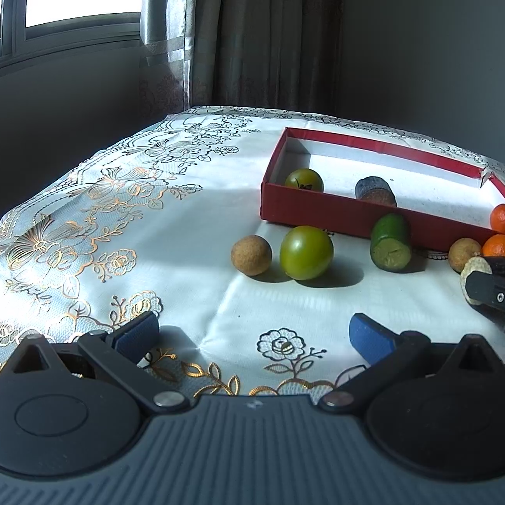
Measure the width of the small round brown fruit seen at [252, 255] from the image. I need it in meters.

0.025 m

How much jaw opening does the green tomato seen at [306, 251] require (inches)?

1.3 in

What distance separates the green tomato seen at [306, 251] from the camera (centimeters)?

16.8 cm

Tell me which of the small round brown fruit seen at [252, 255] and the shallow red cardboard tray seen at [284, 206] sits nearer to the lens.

The small round brown fruit

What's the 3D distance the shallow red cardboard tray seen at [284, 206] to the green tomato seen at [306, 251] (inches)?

2.5 in

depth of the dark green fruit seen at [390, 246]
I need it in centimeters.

18.4 cm

